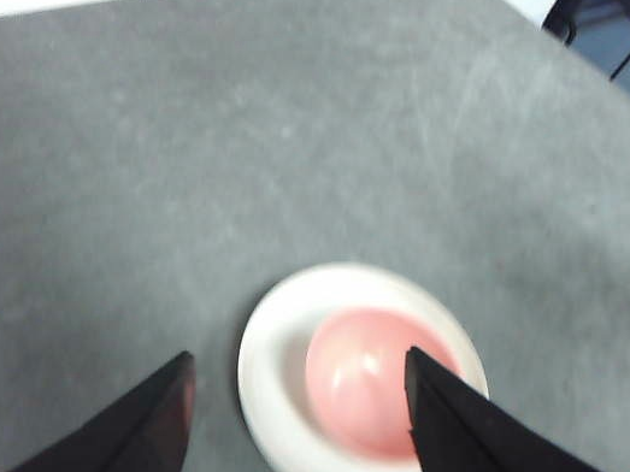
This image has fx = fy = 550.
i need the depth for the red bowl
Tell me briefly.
Looks like 44.3 cm.
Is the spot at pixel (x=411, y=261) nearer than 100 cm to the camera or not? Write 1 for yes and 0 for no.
1
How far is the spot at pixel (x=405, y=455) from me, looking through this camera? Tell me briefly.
Roughly 38.8 cm from the viewpoint.
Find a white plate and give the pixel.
(x=275, y=355)
